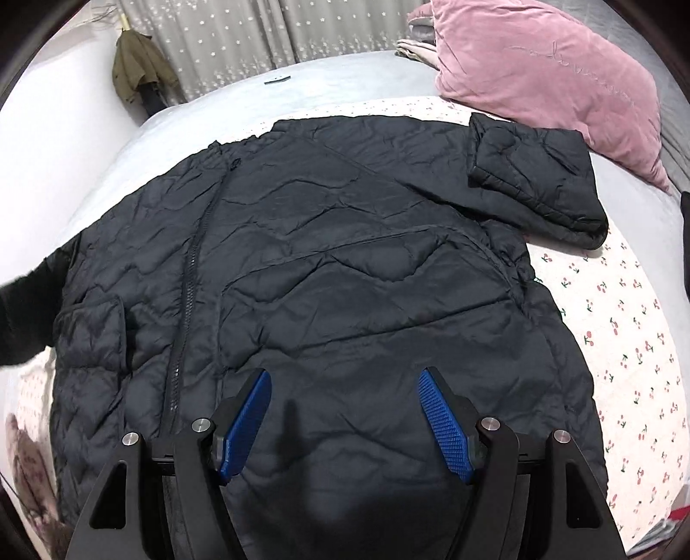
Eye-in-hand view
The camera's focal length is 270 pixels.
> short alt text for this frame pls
Gripper over dark quilted clothing on a bed
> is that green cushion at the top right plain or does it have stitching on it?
It's pink, and has stitched script.
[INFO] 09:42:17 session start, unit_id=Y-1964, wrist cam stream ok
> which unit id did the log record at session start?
The log recorded unit id Y-1964.
> Roughly how far is the bed at 345,82 from the point at 285,191 in the actual scene (centimetres)? Round it.
~53 cm.
> How far from the camera would you say the point at 285,191 is (centimetres)? Round it.
~25 cm.
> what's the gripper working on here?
It looks like a garment is being folded on a bed.
> the depth at the point at 212,127 (centimetres)? Round it.
~49 cm.
> Identify whichever of the bed at 345,82 and the black quilted jacket at 327,258 lies farther from the camera.
The bed.
